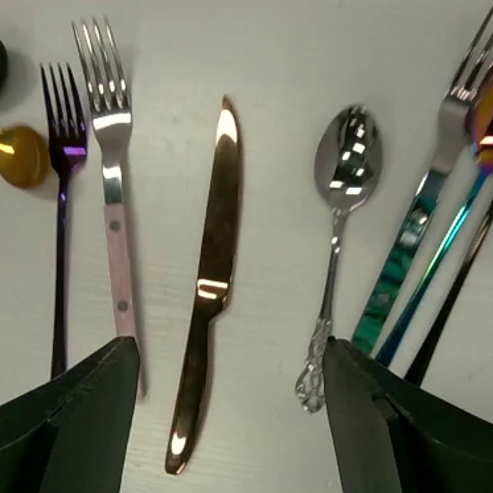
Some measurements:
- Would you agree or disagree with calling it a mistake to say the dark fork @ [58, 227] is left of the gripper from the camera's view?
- disagree
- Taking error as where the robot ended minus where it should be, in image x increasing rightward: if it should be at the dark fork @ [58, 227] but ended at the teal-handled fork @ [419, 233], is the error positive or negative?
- positive
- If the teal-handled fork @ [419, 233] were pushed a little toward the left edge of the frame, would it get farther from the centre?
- no
